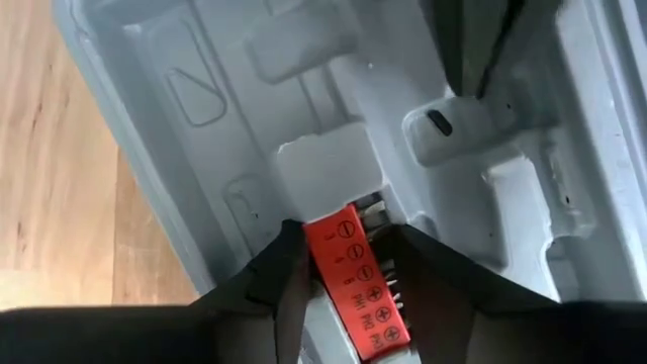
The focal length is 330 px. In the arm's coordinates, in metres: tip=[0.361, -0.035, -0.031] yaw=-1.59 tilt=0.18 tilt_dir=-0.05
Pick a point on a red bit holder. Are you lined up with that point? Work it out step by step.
Red bit holder: pixel (354, 273)
Spot straight below the gripper: (355, 238)
Error right in the picture ≈ -0.002 m
Error up in the picture ≈ -0.007 m
Picture right, in the arm's axes = (cos(yaw), sin(yaw)) = (cos(-1.59), sin(-1.59)) = (-0.019, -1.000)
Picture up, in the arm's axes = (-sin(yaw), cos(yaw)) = (1.000, -0.019)
Move = error right · picture right + error up · picture up = -0.002 · (-0.019, -1.000) + (-0.007) · (1.000, -0.019) = (-0.007, 0.002) m
New position = tip + move = (0.361, -0.035) + (-0.007, 0.002) = (0.354, -0.033) m
Length of the move = √((-0.007)² + 0.002²) = 0.007 m
Lined up (within 0.02 m)? 0.007 < 0.02, so yes
